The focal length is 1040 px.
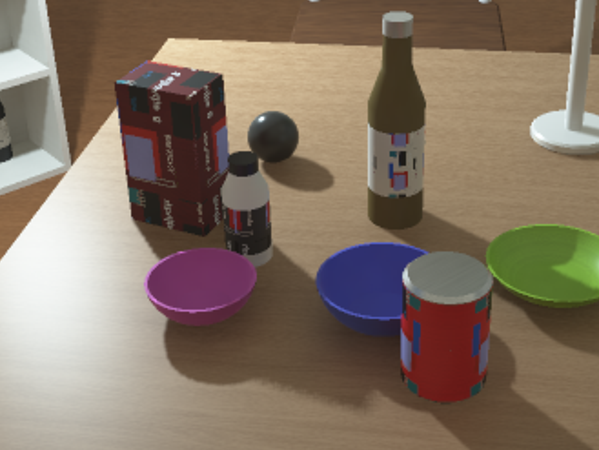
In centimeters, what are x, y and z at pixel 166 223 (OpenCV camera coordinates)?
(-14.4, -0.2, 114.0)

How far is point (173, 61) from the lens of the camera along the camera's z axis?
1.544 m

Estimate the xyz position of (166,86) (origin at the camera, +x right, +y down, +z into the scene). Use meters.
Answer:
(-0.135, -0.141, 1.061)

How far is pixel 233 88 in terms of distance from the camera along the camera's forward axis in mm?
1454

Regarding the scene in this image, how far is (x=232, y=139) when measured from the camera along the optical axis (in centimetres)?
132.0

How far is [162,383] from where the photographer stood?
0.924 metres

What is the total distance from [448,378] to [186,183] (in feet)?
1.228

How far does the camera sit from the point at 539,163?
1.240 meters

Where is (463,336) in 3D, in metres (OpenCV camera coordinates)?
(0.133, 0.090, 0.847)

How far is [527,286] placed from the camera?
40.15 inches

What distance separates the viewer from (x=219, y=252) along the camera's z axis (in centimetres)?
103.7

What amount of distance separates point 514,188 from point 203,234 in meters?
0.360

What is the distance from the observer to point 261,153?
4.056 feet

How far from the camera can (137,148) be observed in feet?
3.625
